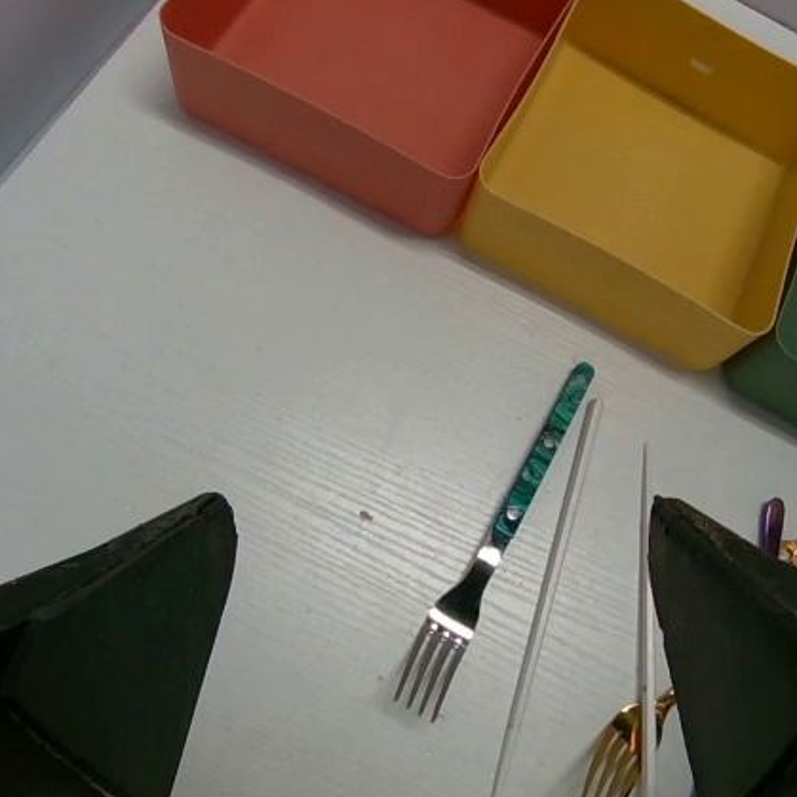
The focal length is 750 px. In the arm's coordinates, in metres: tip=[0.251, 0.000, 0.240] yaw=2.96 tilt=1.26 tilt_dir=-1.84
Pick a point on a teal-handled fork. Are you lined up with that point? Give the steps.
Teal-handled fork: pixel (451, 621)
Spot straight below the gripper: (329, 629)
Gap right in the picture ≈ 0.060 m
Gap up in the picture ≈ 0.005 m
Picture right, in the arm's axes = (cos(yaw), sin(yaw)) = (cos(2.96), sin(2.96)) = (-0.984, 0.181)
Picture up, in the arm's axes = (-sin(yaw), cos(yaw)) = (-0.181, -0.984)
Move = gap right * picture right + gap up * picture up = 0.060 * (-0.984, 0.181) + 0.005 * (-0.181, -0.984) = (-0.060, 0.006) m
Goal = tip + move = (0.251, 0.000) + (-0.060, 0.006) = (0.191, 0.006) m
Distance to move = sqrt((-0.060)^2 + 0.006^2) = 0.060 m
Lined up (within 0.02 m)? 0.060 >= 0.02, so no
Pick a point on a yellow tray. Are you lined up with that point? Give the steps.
Yellow tray: pixel (651, 174)
Spot straight below the gripper: (329, 629)
Gap right in the picture ≈ 0.190 m
Gap up in the picture ≈ 0.298 m
Picture right, in the arm's axes = (cos(yaw), sin(yaw)) = (cos(2.96), sin(2.96)) = (-0.984, 0.181)
Picture up, in the arm's axes = (-sin(yaw), cos(yaw)) = (-0.181, -0.984)
Move = gap right * picture right + gap up * picture up = 0.190 * (-0.984, 0.181) + 0.298 * (-0.181, -0.984) = (-0.241, -0.259) m
Goal = tip + move = (0.251, 0.000) + (-0.241, -0.259) = (0.010, -0.259) m
Distance to move = sqrt((-0.241)^2 + (-0.259)^2) = 0.354 m
Lined up (within 0.02 m)? 0.354 >= 0.02, so no
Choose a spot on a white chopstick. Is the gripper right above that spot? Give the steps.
White chopstick: pixel (596, 406)
Spot straight below the gripper: (329, 629)
Gap right in the picture ≈ 0.142 m
Gap up in the picture ≈ 0.128 m
Picture right, in the arm's axes = (cos(yaw), sin(yaw)) = (cos(2.96), sin(2.96)) = (-0.984, 0.181)
Picture up, in the arm's axes = (-sin(yaw), cos(yaw)) = (-0.181, -0.984)
Move = gap right * picture right + gap up * picture up = 0.142 * (-0.984, 0.181) + 0.128 * (-0.181, -0.984) = (-0.163, -0.100) m
Goal = tip + move = (0.251, 0.000) + (-0.163, -0.100) = (0.088, -0.100) m
Distance to move = sqrt((-0.163)^2 + (-0.100)^2) = 0.191 m
Lined up (within 0.02 m)? 0.191 >= 0.02, so no
